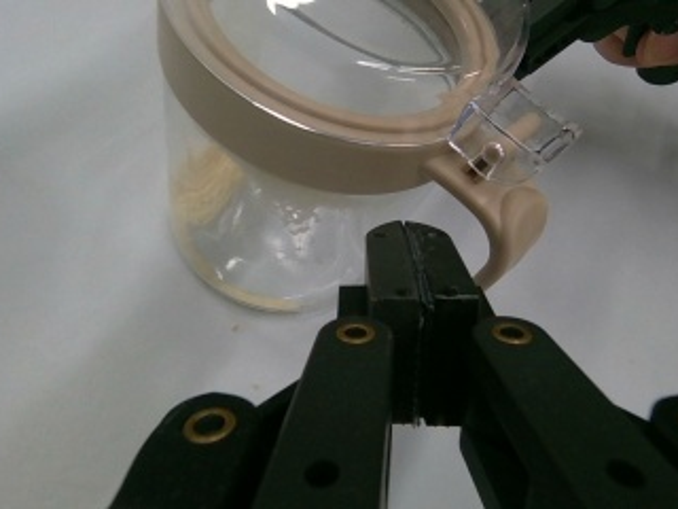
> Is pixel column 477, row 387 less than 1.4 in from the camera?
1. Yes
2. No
2
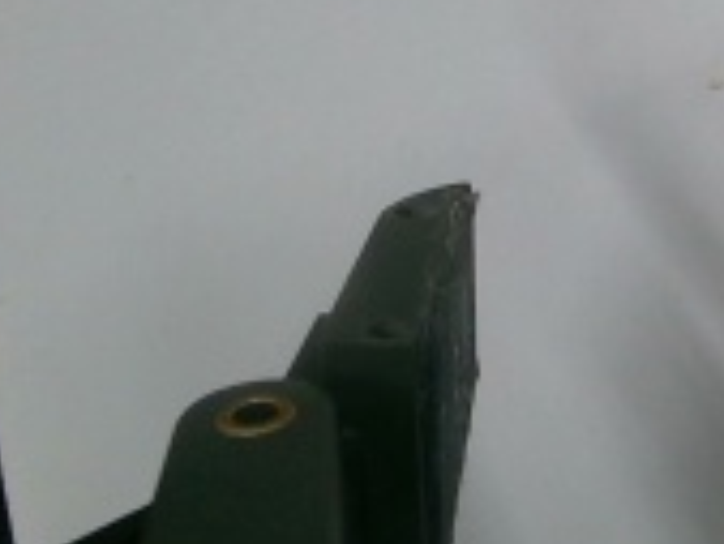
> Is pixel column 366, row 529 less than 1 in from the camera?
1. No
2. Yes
1
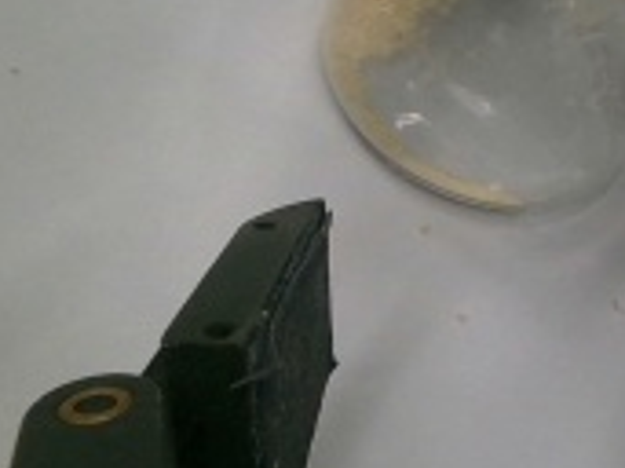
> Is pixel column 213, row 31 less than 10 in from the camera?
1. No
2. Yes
2
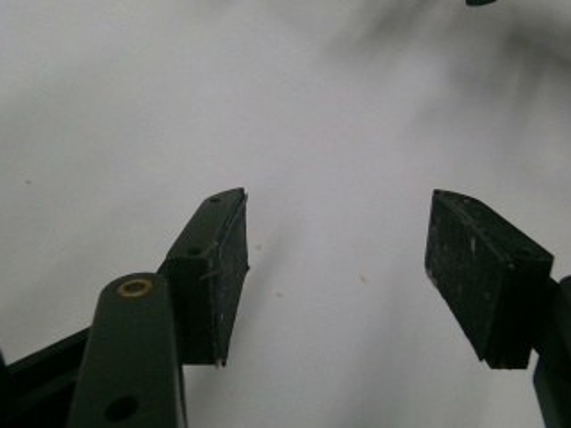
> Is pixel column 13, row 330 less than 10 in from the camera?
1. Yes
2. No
1
